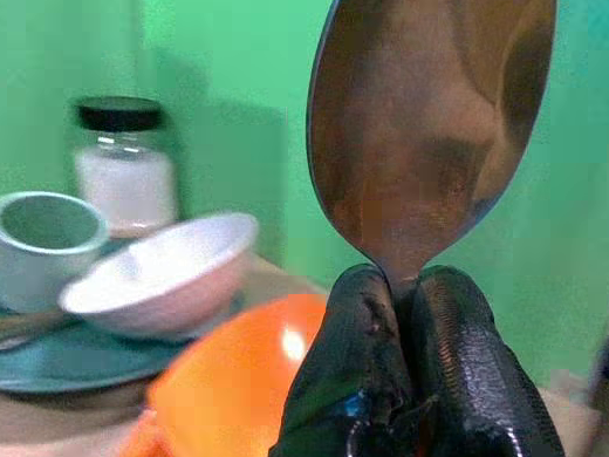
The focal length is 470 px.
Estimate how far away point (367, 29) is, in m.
0.079
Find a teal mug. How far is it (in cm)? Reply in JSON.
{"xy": [28, 259], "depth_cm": 33.4}
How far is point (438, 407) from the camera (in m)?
0.062
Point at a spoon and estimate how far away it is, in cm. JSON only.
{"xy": [431, 63], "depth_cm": 8.6}
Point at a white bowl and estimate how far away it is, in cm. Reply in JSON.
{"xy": [169, 286], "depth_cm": 28.2}
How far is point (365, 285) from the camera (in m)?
0.089
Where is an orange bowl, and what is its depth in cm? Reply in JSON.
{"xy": [218, 402], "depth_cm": 26.7}
